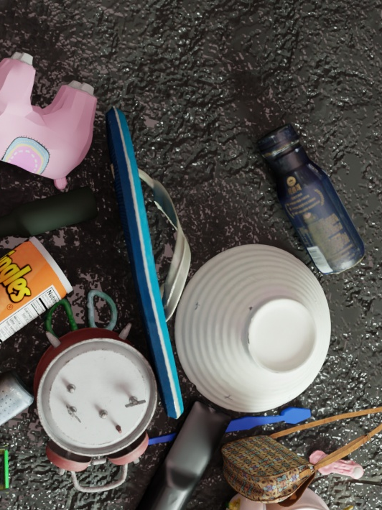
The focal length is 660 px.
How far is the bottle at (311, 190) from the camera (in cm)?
68.0
